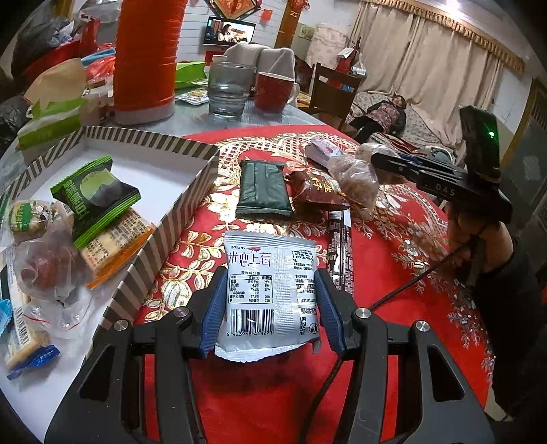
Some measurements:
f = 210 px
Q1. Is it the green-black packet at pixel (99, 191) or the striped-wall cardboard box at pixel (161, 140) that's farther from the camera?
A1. That would be the striped-wall cardboard box.

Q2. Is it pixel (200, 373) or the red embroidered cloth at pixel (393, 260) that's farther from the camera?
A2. That would be the red embroidered cloth at pixel (393, 260).

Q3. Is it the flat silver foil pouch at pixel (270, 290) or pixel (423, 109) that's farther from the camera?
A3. That would be pixel (423, 109).

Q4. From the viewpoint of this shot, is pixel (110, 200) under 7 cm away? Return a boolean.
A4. False

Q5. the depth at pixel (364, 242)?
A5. Around 20.4 cm.

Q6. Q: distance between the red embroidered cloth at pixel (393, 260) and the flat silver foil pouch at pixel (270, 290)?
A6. 15.8 cm

